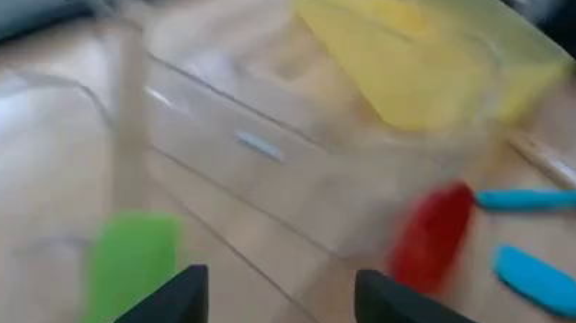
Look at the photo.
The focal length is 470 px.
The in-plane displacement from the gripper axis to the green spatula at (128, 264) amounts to 5.7 cm left and 3.4 cm down.
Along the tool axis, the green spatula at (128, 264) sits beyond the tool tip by 8.3 cm.
